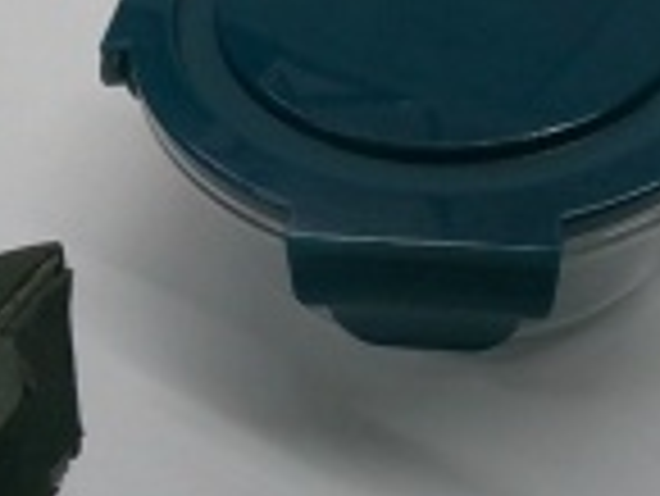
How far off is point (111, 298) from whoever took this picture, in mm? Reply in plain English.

Looking through the camera, point (111, 298) is about 265 mm away.

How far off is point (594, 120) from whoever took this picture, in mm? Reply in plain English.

Looking through the camera, point (594, 120) is about 193 mm away.

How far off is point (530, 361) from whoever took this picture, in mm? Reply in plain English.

Looking through the camera, point (530, 361) is about 239 mm away.

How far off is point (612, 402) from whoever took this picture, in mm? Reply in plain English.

Looking through the camera, point (612, 402) is about 230 mm away.

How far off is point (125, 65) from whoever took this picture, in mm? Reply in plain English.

Looking through the camera, point (125, 65) is about 225 mm away.

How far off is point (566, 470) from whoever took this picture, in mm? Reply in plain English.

Looking through the camera, point (566, 470) is about 221 mm away.

